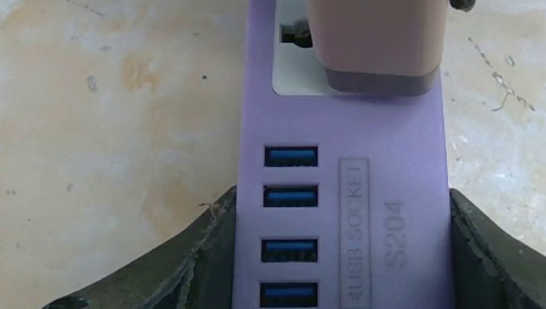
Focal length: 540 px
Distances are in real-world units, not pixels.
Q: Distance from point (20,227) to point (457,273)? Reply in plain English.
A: About 12.7 centimetres.
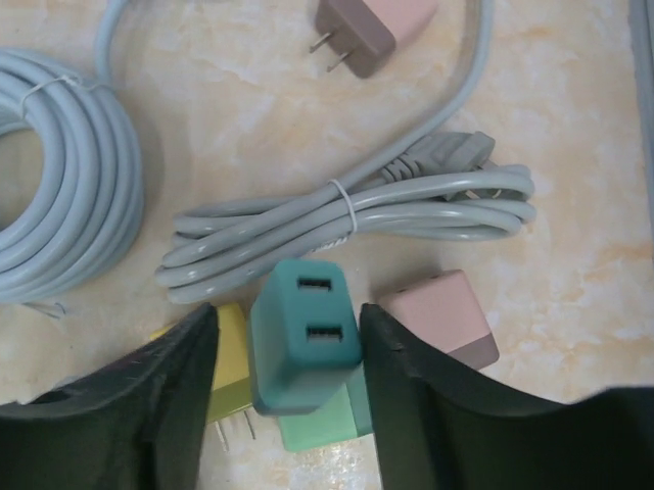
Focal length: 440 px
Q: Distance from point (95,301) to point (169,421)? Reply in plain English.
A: About 14.4 centimetres.
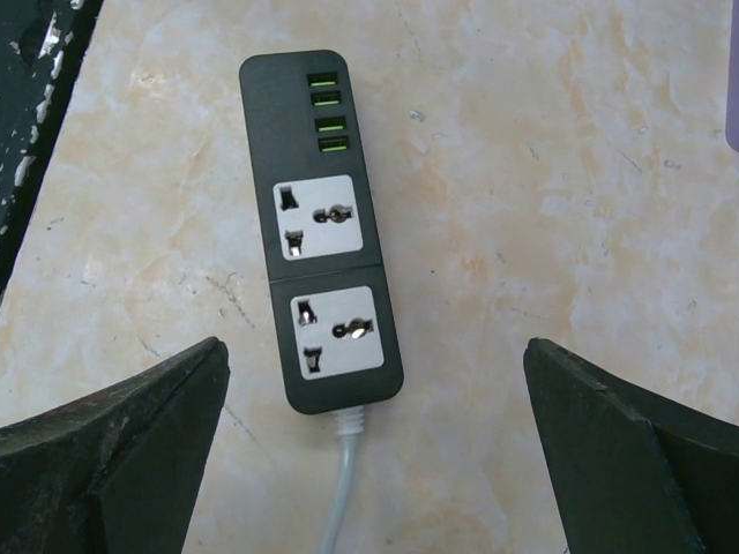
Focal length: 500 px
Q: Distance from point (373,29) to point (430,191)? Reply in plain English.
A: About 9.3 centimetres.
